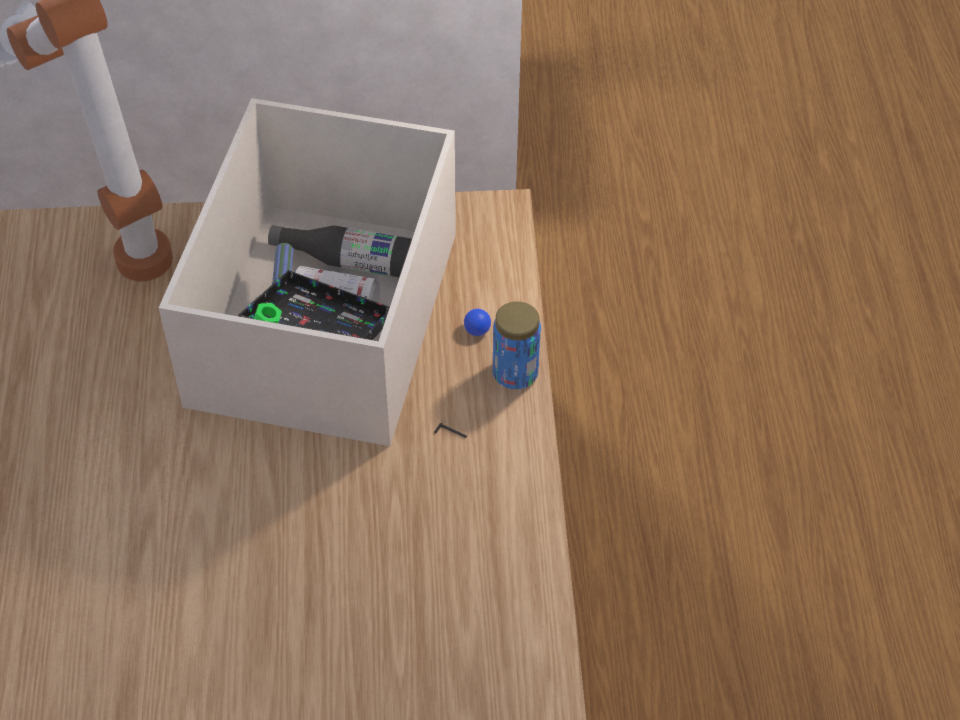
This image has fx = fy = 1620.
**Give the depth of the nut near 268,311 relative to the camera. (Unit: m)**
About 2.19m.

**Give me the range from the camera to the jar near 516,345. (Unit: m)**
About 2.20m.

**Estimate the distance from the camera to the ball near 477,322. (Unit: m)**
About 2.32m.

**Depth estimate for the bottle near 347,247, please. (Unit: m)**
About 2.37m.

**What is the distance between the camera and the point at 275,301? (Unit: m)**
About 2.27m.

